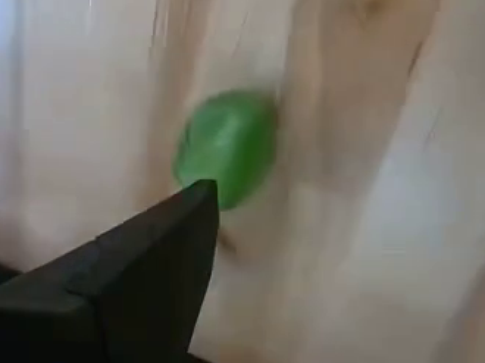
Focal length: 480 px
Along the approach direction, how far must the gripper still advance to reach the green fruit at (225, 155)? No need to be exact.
3 centimeters
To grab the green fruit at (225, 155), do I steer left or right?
left
